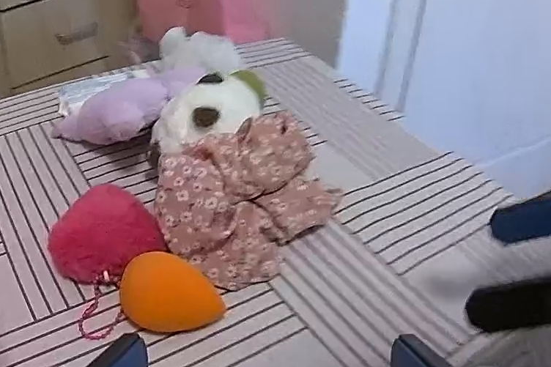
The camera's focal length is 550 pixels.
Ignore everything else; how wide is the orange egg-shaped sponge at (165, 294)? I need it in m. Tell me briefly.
I'd put it at 0.049 m.

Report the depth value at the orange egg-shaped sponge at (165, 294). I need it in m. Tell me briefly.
Its depth is about 0.262 m.

